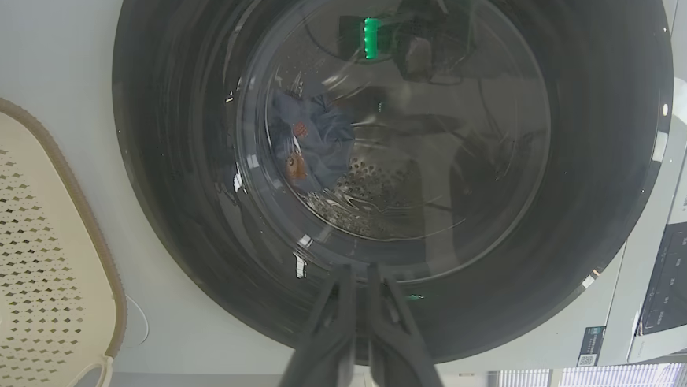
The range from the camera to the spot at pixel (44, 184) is 43.8 centimeters.
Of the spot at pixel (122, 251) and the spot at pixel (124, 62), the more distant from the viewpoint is the spot at pixel (122, 251).
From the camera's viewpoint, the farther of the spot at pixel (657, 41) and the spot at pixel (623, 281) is the spot at pixel (623, 281).
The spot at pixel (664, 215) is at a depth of 38.9 centimeters.
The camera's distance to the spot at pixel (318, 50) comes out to 40.8 centimeters.
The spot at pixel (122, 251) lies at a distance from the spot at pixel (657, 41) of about 58.3 centimeters.
